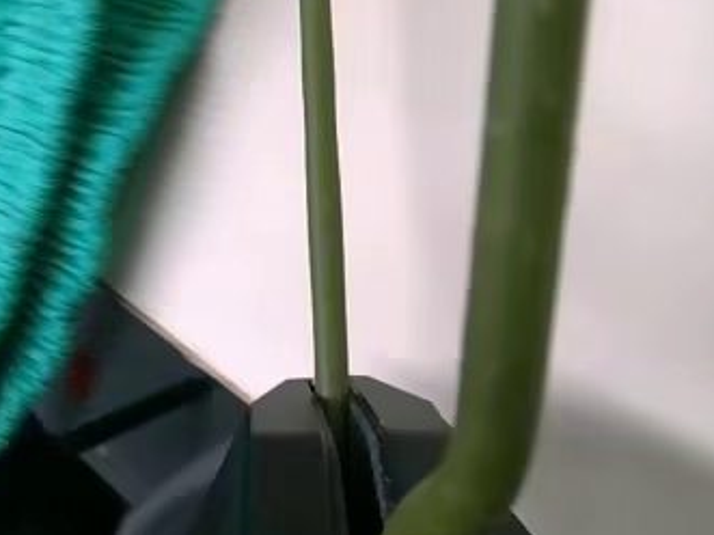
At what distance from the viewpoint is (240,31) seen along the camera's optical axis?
0.139m

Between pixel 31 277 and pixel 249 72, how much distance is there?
0.168 ft

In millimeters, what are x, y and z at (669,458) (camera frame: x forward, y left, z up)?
(112, -39, -24)

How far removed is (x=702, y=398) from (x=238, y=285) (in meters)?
0.071

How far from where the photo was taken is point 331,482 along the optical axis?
0.072 metres

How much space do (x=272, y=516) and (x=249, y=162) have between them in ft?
0.273

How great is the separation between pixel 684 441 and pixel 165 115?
9.3 cm

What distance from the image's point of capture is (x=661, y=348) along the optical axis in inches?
4.45

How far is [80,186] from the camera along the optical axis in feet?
0.453

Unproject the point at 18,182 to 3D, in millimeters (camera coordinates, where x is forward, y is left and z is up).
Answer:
(136, 56, 14)

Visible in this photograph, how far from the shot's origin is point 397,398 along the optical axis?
0.085m

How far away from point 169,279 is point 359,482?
7.6 centimetres

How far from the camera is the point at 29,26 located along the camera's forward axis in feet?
0.438

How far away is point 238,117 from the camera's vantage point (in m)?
0.140

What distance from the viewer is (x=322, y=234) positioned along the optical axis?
9.3 centimetres

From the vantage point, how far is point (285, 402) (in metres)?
0.083

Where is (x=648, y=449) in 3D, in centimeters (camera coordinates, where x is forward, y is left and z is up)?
(11.3, -3.7, -2.3)
